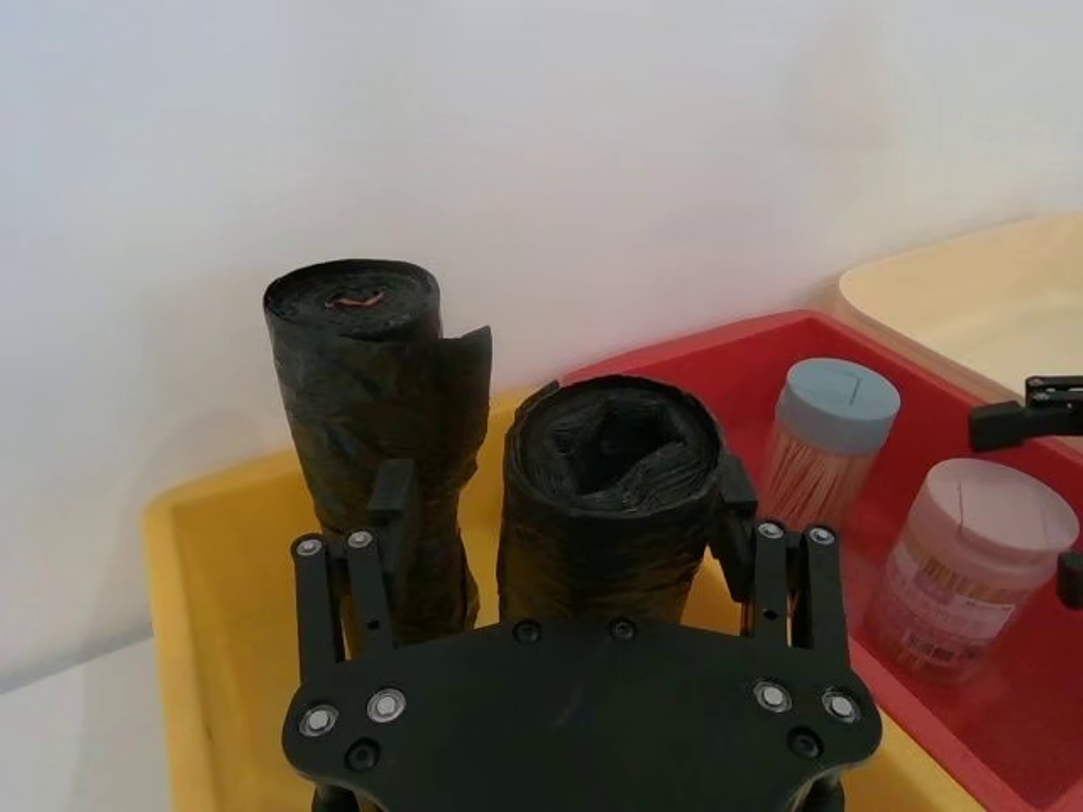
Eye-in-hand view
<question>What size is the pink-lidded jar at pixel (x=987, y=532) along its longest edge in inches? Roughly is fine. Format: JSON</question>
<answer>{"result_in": 4}</answer>
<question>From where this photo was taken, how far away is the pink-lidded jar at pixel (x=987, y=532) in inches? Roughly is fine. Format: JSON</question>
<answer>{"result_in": 9}</answer>
